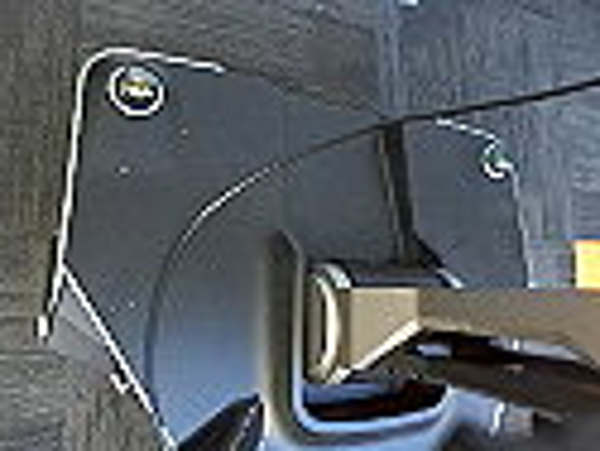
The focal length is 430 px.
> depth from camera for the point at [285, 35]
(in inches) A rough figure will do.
34 inches
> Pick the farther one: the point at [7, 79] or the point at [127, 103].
The point at [7, 79]
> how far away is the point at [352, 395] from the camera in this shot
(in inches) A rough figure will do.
20 inches
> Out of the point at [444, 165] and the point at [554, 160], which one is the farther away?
The point at [554, 160]
